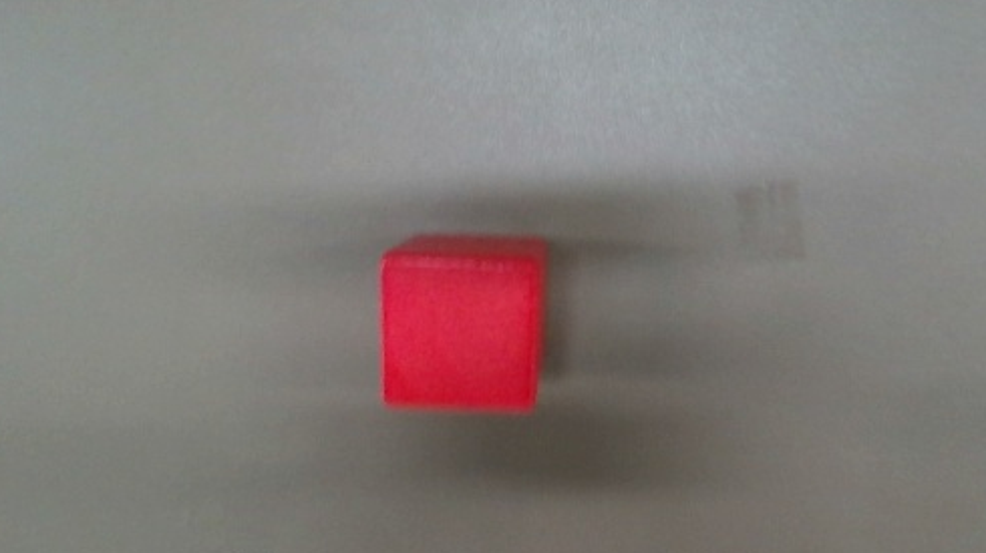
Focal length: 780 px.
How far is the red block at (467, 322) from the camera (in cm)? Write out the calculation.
Real span ≈ 5.0 cm
Edges: (383, 319), (542, 325)
Apparent span = √((542 - 383)² + (325 - 319)²) = 159 px
Depth = focal length × real span / apparent span = 780 × 5.0 / 159 = 24.5 cm
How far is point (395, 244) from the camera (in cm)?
29.1
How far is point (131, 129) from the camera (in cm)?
28.5
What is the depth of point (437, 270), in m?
0.244
